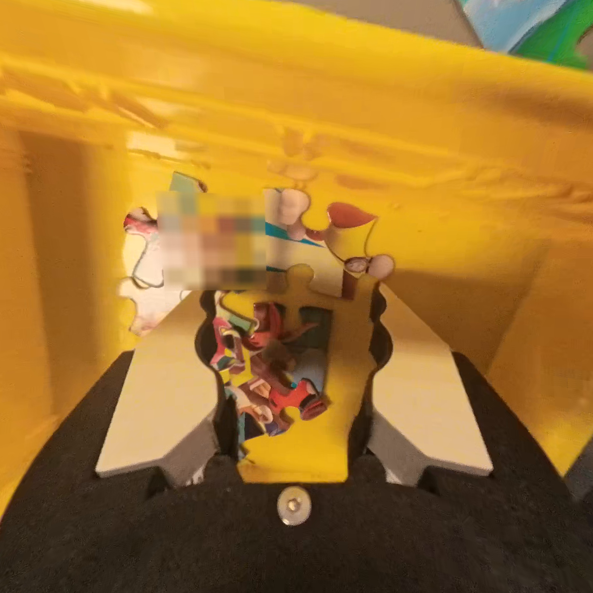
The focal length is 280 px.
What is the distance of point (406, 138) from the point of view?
2.48 inches

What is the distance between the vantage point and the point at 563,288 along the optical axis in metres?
0.133

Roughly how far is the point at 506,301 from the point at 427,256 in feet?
0.168

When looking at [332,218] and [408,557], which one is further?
[332,218]

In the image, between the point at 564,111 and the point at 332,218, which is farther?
the point at 332,218

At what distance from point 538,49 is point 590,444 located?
23.1 centimetres

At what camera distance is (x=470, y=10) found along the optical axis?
12.1cm

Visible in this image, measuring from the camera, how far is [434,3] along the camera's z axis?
0.399 ft

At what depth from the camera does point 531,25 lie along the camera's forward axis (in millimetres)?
122

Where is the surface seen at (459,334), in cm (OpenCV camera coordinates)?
(9.2, 2.2, 15.8)

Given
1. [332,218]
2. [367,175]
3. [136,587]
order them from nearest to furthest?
[136,587]
[367,175]
[332,218]

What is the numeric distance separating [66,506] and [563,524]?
0.300 feet

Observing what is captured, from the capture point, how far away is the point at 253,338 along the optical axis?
6.33 inches

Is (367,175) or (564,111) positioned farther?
(367,175)

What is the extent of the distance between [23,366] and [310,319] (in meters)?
0.160

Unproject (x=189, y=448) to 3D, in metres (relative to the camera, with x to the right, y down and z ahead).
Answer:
(-0.024, 0.035, 0.062)

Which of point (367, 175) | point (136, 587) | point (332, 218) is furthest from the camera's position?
point (332, 218)

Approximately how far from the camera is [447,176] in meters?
0.081

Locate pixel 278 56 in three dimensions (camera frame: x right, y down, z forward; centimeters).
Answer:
(-0.3, -3.5, 4.4)

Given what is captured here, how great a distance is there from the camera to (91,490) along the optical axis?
54mm

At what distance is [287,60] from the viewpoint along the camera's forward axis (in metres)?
0.045

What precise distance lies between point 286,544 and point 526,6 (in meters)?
0.196

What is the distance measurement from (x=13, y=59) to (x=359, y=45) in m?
0.071
